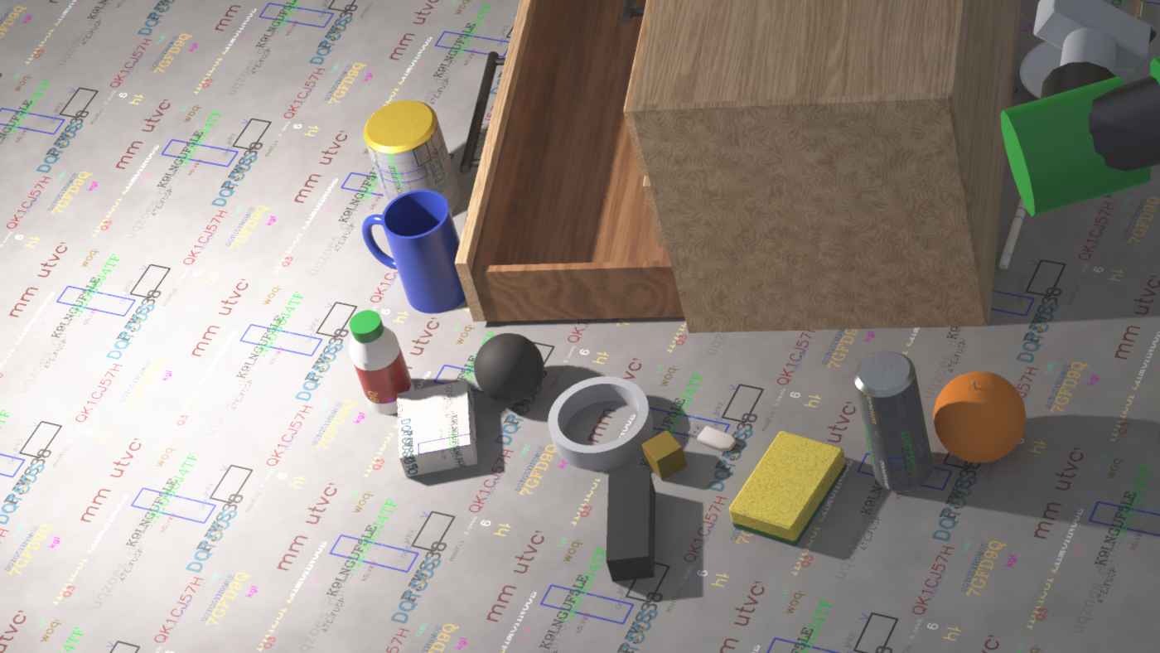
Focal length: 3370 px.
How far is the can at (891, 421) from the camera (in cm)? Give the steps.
True span ≈ 5.2 cm
Endpoints: (864, 427), (923, 415)
Span in pixels = √((923 - 864)² + (427 - 415)²) = 60 px
Depth = focal length × true span / span in pixels = 3370 × 5.2 / 60 = 292.1 cm
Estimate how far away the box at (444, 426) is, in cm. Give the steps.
True span ≈ 7.2 cm
Endpoints: (398, 435), (474, 421)
Span in pixels = √((474 - 398)² + (435 - 421)²) = 77 px
Depth = focal length × true span / span in pixels = 3370 × 7.2 / 77 = 315.1 cm
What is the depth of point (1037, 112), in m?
2.76
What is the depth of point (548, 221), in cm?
329.5
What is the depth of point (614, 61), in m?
3.44
